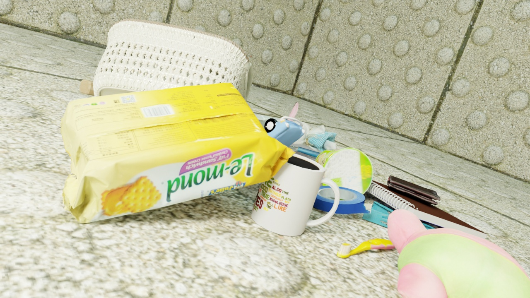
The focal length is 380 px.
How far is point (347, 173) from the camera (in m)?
0.698
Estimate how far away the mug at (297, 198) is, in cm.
49.9
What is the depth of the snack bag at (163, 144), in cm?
44.4
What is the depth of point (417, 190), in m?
0.767
